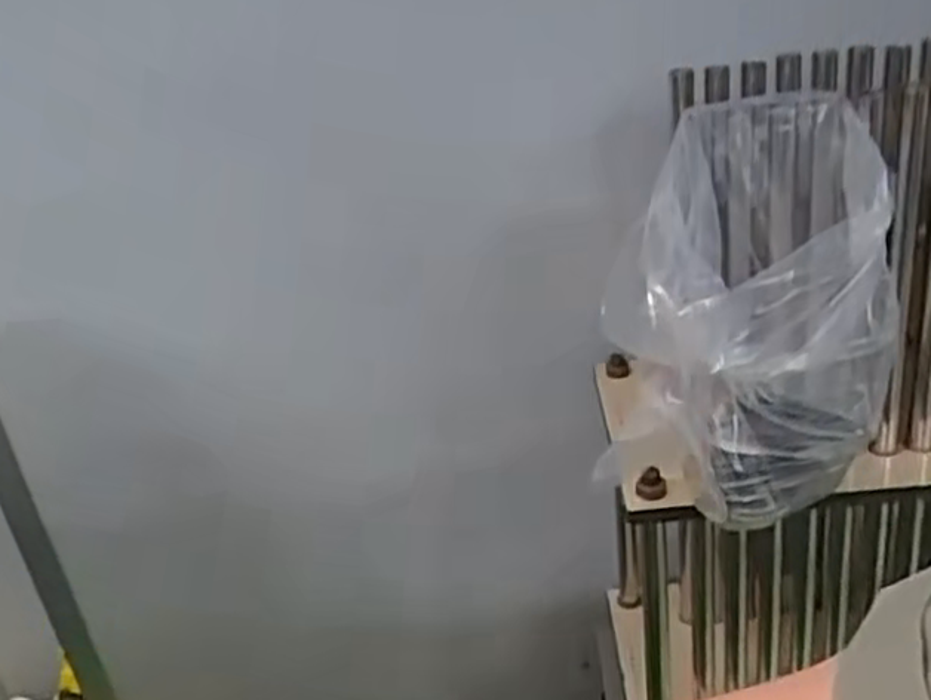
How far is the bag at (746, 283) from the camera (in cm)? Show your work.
Edge pixels: (743, 98), (743, 528)
True span ≈ 30.4 cm
Span in the image = 528 - 98 = 430 px
Focal length ≈ 950 px
Depth = focal length * true span / span in the image = 950 * 30.4 / 430 = 67.2 cm
